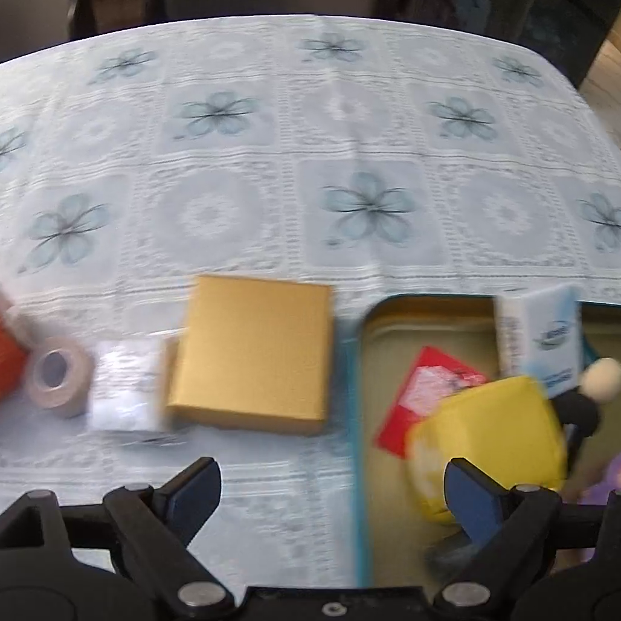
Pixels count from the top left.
Jaw opening for the gold box at (x=253, y=363)?
(A) 4 inches
(B) 2 inches
-> A
